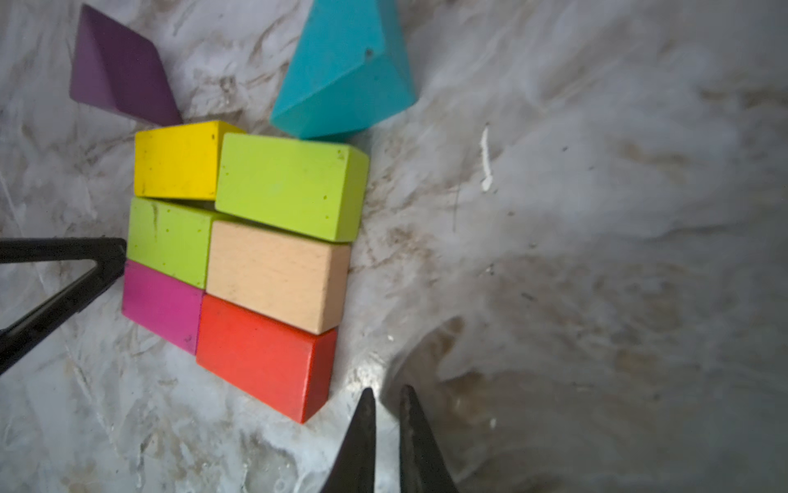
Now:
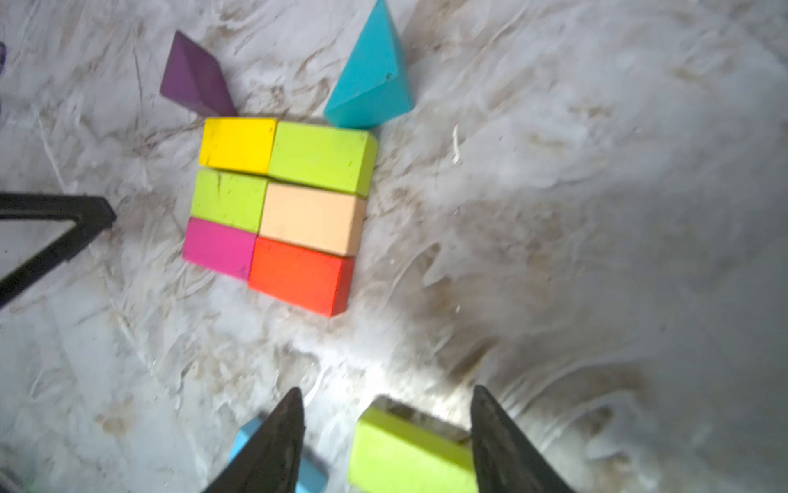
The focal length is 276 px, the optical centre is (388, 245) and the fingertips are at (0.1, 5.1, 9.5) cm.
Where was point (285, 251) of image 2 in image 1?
[239, 320]
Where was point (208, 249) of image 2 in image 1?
[148, 307]
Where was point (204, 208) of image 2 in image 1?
[140, 251]
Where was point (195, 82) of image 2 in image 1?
[108, 80]
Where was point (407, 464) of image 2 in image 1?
out of view
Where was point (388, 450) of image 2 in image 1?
out of view
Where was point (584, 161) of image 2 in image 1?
[729, 192]
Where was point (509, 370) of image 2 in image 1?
out of view
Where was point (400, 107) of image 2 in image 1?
[395, 101]
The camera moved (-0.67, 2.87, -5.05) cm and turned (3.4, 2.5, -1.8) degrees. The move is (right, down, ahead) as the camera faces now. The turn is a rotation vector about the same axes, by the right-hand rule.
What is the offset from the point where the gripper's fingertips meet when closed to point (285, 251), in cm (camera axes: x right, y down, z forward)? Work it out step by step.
Match in image 1: (239, 320)
Lens distortion: small
Corrected for the turn = (239, 320) rotated by (-3.4, -2.5, 1.8) degrees = (218, 335)
Disparity in y = 335 - 251 = 84 px
Pixels from centre = 335 - 245 = 90 px
Depth = (focal length * move down - pixels from centre * move ahead) / disparity = (276 * 2.87 - 90 * (-5.05)) / 84 = (792.12 - (-454.5)) / 84 = 1246.62 / 84 = 14.8 cm
Right of the camera = (x - centre x) * depth / focal length = (285 - 388) * 14.8 / 276 = -5.5 cm
Down from the camera = (y - centre y) * depth / focal length = (251 - 245) * 14.8 / 276 = 0.3 cm
From the fingertips = (right, down, depth) - fingertips = (-5.5, 0.3, 14.8) - (0.1, 5.1, 9.5) = (-5.6, -4.8, 5.3) cm
Between the fingers? no
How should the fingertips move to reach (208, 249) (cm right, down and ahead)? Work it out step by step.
Match in image 1: (148, 307)
Lens distortion: small
Corrected for the turn = (148, 307) rotated by (-3.4, -2.5, 1.8) degrees = (120, 319)
Disparity in x = 120 - 208 = -88 px
Pixels from centre = 120 - 388 = -268 px
Depth = (focal length * move right - pixels from centre * move ahead) / disparity = (276 * (-0.67) - (-268) * (-5.05)) / (-88) = (-184.92 - 1353.4) / (-88) = -1538.32 / (-88) = 17.5 cm
Right of the camera = (x - centre x) * depth / focal length = (208 - 388) * 17.5 / 276 = -11.4 cm
Down from the camera = (y - centre y) * depth / focal length = (249 - 245) * 17.5 / 276 = 0.3 cm
From the fingertips = (right, down, depth) - fingertips = (-11.4, 0.3, 17.5) - (0.1, 5.1, 9.5) = (-11.5, -4.8, 8.0) cm
Between the fingers? no
